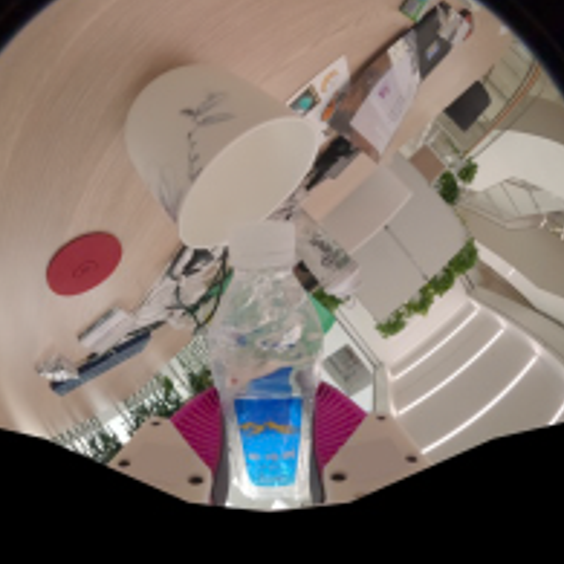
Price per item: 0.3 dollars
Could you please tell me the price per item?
The price per item is 0.3 dollars.
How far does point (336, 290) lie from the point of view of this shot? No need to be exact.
0.5 m
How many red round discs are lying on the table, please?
Just one
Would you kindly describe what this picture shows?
A gripper with magenta ribbed fingers holds a clear plastic bottle with a blue label near a wooden table bearing a white bin with a plant design, a red disc, cables and papers, in a bright indoor space with greenery.
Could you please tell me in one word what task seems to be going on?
Grasping
